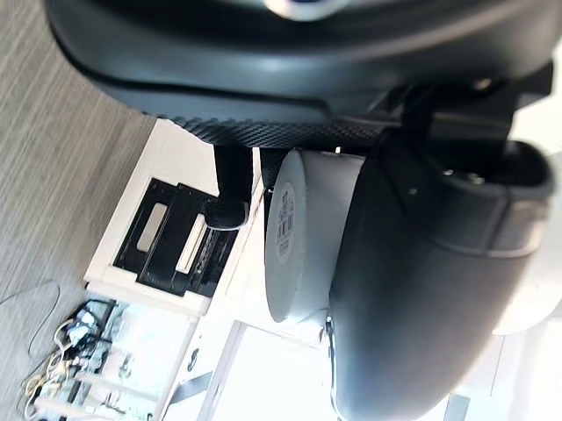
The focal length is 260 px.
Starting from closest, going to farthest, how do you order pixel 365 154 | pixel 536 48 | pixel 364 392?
1. pixel 536 48
2. pixel 364 392
3. pixel 365 154

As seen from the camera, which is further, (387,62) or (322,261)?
(322,261)

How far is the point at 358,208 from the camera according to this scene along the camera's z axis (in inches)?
2.38

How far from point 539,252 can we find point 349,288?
73mm

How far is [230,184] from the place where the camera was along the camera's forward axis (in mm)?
133

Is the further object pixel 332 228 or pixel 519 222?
pixel 332 228

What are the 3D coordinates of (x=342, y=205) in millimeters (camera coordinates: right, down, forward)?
(14, -5, 76)

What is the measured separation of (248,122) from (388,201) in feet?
0.135

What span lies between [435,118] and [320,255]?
0.142 ft

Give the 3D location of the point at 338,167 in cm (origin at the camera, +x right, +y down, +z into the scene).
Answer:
(1.4, -1.8, 8.3)

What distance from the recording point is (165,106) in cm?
5.5

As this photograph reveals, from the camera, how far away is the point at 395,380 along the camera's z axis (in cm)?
5.9

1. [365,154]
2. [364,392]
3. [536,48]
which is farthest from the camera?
[365,154]

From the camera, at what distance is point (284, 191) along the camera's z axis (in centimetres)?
9.6

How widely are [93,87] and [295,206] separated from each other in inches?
56.31

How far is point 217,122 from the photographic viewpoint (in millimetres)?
71

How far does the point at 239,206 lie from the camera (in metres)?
0.134

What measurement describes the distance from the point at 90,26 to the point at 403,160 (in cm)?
5.6

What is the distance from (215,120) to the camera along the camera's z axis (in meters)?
0.069

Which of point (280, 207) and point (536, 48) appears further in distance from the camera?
point (280, 207)

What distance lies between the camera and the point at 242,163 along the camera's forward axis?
13.3cm

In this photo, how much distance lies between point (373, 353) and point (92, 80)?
0.080 m

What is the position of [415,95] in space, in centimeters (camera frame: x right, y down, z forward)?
(2.2, -2.3, 4.7)
